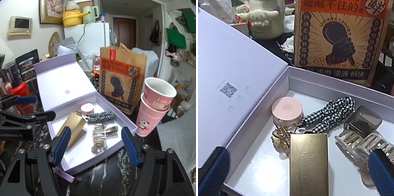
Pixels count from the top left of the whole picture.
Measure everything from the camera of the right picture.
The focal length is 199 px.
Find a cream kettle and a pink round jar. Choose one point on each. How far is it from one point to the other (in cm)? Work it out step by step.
Cream kettle: at (264, 3), depth ~ 43.2 cm
Pink round jar: at (287, 110), depth ~ 31.9 cm
Difference in the image plane ~ 25.1 cm
Depth difference = 43.2 - 31.9 = 11.3 cm
Straight-line distance = sqrt(difference in the image plane**2 + depth difference**2) = sqrt(25.1**2 + 11.3**2) = 27.5 cm
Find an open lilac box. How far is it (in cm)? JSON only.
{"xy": [263, 187], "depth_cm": 25.1}
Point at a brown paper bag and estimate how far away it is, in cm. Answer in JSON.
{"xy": [343, 22], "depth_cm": 29.6}
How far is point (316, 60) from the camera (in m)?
0.345
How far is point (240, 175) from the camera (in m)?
0.260
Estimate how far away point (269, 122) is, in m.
0.328
